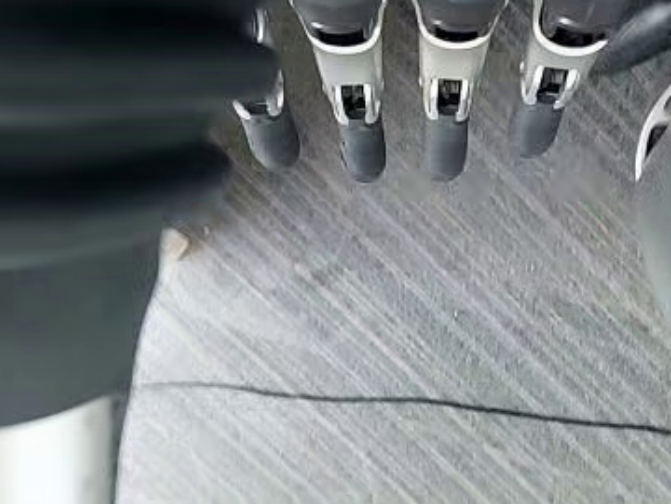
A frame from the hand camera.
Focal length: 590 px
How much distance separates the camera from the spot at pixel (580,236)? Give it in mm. roughly 669 mm
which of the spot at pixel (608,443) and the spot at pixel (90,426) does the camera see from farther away the spot at pixel (608,443)
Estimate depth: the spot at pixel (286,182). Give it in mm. roughly 822 mm
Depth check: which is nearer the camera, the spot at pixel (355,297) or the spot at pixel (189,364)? the spot at pixel (355,297)
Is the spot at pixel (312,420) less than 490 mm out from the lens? no
